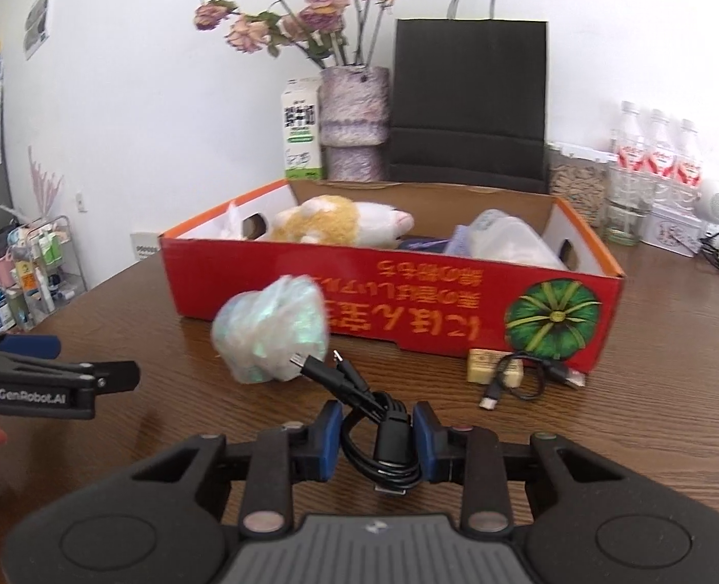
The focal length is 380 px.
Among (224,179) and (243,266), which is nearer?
(243,266)

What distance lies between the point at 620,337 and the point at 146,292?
442 mm

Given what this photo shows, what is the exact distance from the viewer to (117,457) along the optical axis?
6.50 inches

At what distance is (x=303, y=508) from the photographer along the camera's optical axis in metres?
0.145

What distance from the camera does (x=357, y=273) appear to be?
228 millimetres

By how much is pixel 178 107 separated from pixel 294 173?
1.611 ft

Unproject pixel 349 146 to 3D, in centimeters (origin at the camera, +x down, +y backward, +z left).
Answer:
(-25.4, -63.6, 1.9)

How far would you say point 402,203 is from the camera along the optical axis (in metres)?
0.427

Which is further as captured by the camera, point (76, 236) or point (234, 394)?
point (76, 236)

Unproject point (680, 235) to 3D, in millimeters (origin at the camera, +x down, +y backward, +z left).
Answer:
(-99, -427, -489)

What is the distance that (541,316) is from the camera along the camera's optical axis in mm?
204

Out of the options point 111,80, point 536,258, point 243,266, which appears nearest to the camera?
point 536,258

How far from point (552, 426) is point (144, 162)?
4.043 ft

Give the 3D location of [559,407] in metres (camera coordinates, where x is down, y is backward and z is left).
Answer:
(0.065, -0.191, -0.115)

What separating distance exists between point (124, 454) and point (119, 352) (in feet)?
0.374

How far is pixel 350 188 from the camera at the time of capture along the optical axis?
0.440m

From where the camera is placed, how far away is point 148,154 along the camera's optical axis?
3.238 ft

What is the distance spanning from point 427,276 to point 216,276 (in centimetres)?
15.0

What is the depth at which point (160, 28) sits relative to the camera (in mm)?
787

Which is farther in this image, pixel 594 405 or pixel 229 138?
pixel 229 138

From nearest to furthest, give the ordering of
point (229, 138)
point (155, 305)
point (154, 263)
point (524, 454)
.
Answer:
point (524, 454)
point (155, 305)
point (154, 263)
point (229, 138)

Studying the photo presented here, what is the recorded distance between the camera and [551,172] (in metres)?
0.518

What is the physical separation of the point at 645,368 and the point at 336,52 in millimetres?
623
